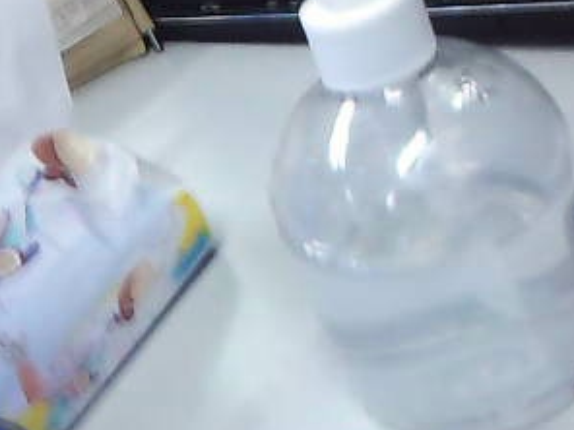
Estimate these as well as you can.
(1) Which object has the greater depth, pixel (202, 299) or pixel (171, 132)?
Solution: pixel (171, 132)
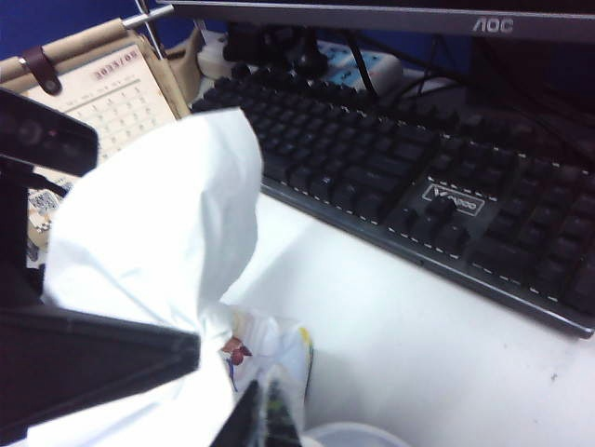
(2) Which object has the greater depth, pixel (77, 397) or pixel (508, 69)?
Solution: pixel (508, 69)
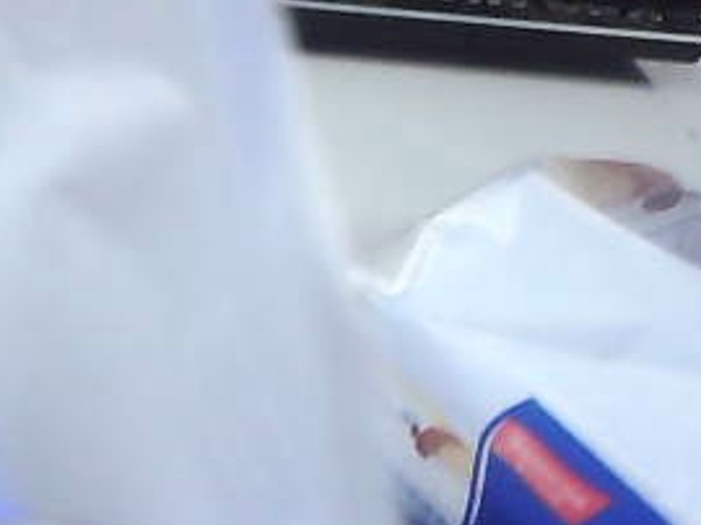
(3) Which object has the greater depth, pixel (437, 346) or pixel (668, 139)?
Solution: pixel (668, 139)
